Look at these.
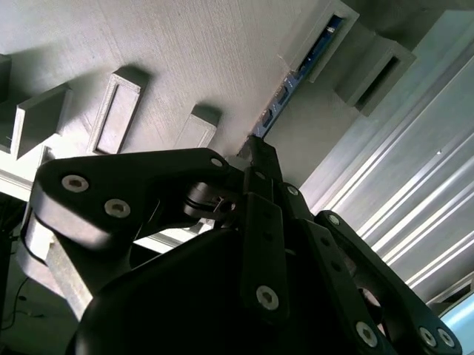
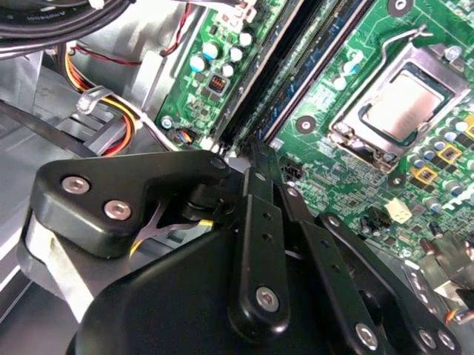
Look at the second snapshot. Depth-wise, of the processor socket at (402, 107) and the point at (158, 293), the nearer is the point at (158, 293).
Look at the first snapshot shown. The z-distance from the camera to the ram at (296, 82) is 14.7 cm.
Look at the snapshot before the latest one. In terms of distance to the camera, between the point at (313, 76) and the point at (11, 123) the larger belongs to the point at (11, 123).
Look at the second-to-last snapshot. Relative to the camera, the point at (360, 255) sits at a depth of 10.8 cm.
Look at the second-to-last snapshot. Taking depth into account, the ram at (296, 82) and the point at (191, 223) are 8.7 cm apart.
